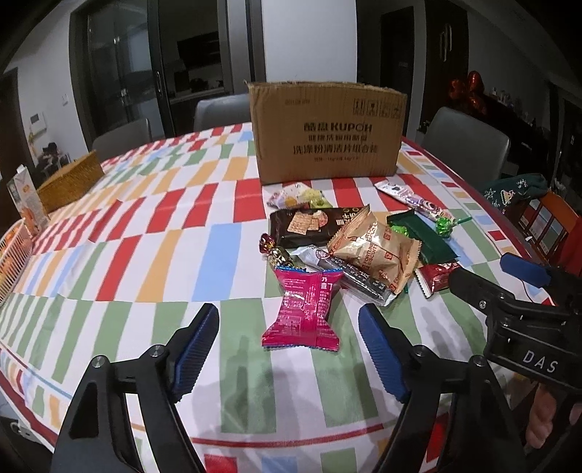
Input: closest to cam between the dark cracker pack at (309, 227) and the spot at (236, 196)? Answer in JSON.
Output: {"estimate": "dark cracker pack at (309, 227)"}
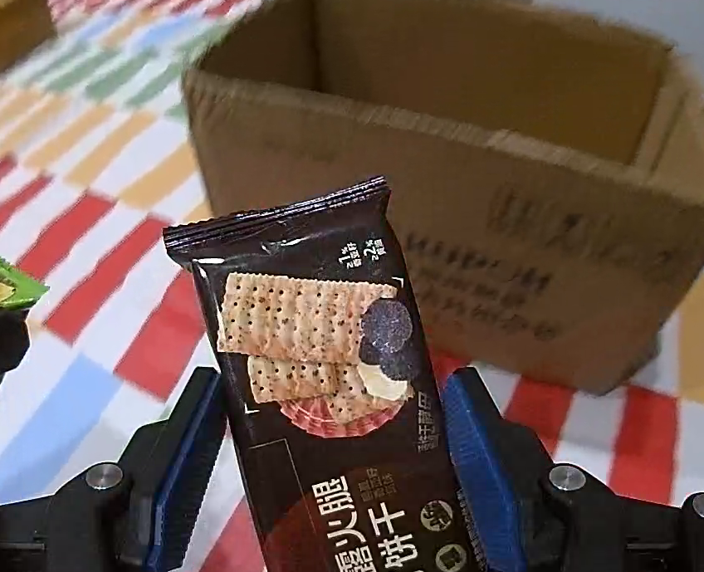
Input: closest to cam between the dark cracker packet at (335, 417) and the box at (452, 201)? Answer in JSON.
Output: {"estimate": "dark cracker packet"}
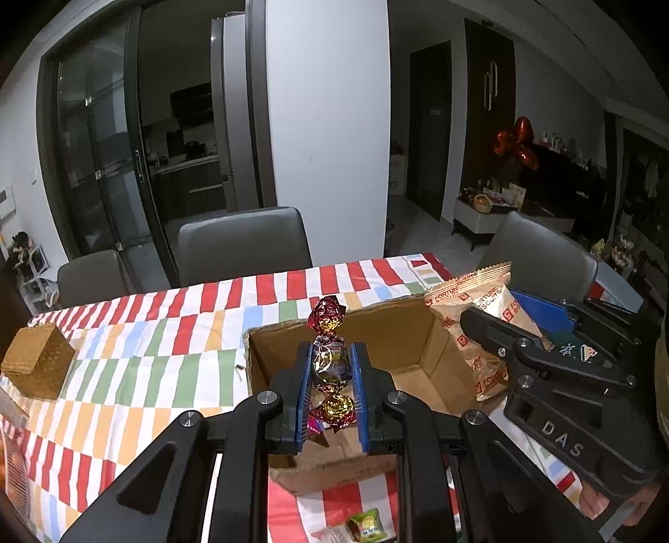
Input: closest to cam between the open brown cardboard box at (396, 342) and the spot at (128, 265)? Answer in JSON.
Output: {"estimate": "open brown cardboard box at (396, 342)"}
